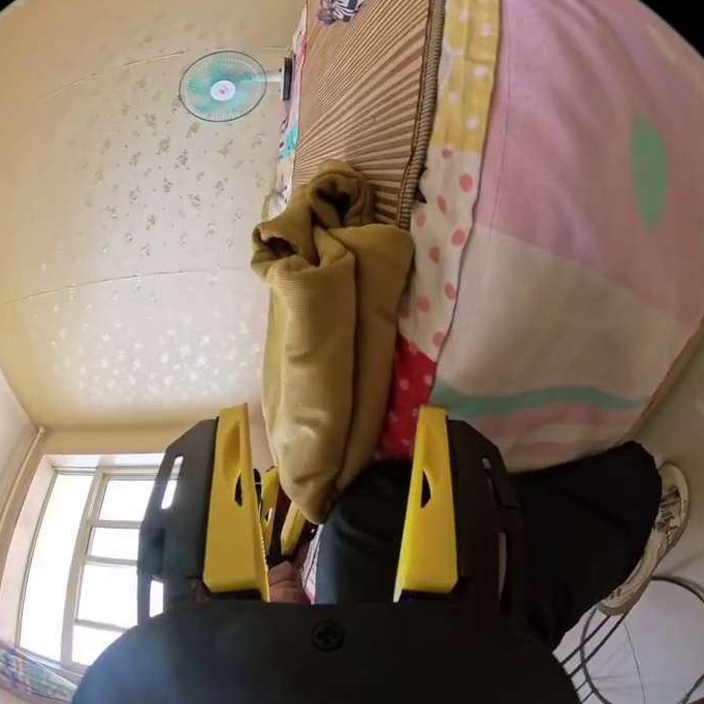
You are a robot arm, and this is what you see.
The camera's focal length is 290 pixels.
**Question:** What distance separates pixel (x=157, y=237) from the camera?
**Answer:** approximately 154 cm

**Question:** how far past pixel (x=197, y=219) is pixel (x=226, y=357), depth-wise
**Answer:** approximately 53 cm

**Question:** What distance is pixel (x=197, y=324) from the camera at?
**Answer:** approximately 191 cm

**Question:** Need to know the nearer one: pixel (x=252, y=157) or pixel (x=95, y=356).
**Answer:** pixel (x=252, y=157)

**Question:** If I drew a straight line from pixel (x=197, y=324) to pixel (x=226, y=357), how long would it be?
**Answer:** approximately 35 cm

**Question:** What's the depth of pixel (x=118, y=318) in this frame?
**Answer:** approximately 168 cm

